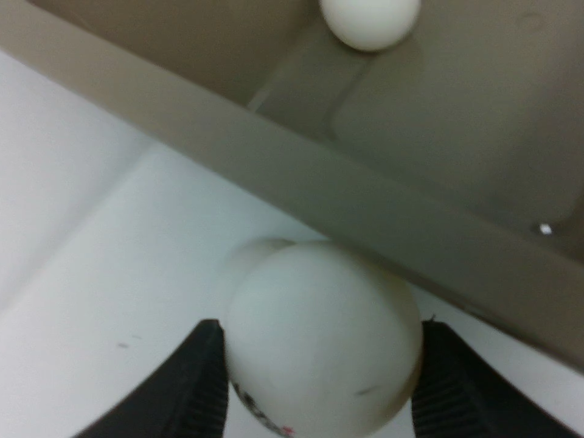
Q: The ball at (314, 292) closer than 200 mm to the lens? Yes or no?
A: yes
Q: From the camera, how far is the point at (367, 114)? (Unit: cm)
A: around 22 cm
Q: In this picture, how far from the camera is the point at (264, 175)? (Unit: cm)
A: around 10 cm
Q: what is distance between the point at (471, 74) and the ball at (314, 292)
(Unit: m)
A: around 0.16 m
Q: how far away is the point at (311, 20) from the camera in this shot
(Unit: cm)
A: around 24 cm
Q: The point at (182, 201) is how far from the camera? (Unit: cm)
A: around 23 cm
